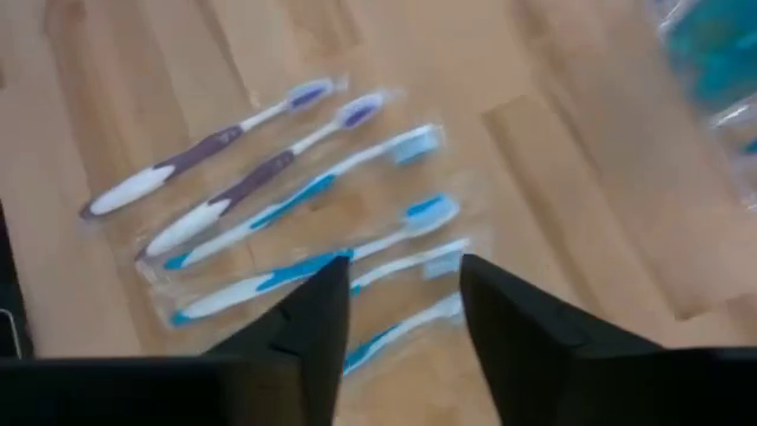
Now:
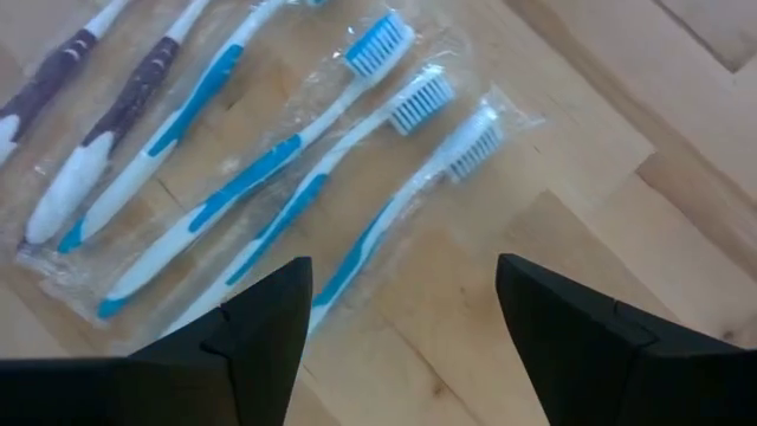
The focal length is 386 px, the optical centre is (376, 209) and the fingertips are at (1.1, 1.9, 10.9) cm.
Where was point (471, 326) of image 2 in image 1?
out of view
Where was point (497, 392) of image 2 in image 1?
out of view
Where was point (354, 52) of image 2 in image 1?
[412, 211]
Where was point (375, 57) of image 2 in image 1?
[425, 220]
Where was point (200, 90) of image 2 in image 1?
[299, 196]
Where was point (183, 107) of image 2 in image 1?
[284, 203]
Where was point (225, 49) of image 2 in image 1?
[327, 174]
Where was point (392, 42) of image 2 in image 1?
[439, 214]
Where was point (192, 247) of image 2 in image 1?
[253, 302]
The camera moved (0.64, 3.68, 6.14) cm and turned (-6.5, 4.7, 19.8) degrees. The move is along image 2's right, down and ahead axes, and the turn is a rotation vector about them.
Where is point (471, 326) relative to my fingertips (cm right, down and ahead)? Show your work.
In image 1: out of view, so can't triangulate
Estimated depth ~ 15.8 cm
Right of the camera = (x - centre x) * depth / focal length = (471 - 376) * 15.8 / 386 = 3.9 cm
Down from the camera = (y - centre y) * depth / focal length = (326 - 209) * 15.8 / 386 = 4.8 cm
From the fingertips = (right, down, depth) - fingertips = (3.9, 4.8, 15.8) - (1.1, 1.9, 10.9) = (2.8, 2.9, 4.9) cm
Is that point where the fingertips would close? no
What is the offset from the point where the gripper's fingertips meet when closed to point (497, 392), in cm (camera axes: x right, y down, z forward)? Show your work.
In image 1: out of view, so can't triangulate
Estimated depth ~ 15.7 cm
Right of the camera = (x - centre x) * depth / focal length = (497 - 376) * 15.7 / 386 = 4.9 cm
Down from the camera = (y - centre y) * depth / focal length = (392 - 209) * 15.7 / 386 = 7.4 cm
From the fingertips = (right, down, depth) - fingertips = (4.9, 7.4, 15.7) - (1.1, 1.9, 10.9) = (3.8, 5.5, 4.8) cm
Is that point where the fingertips would close? no
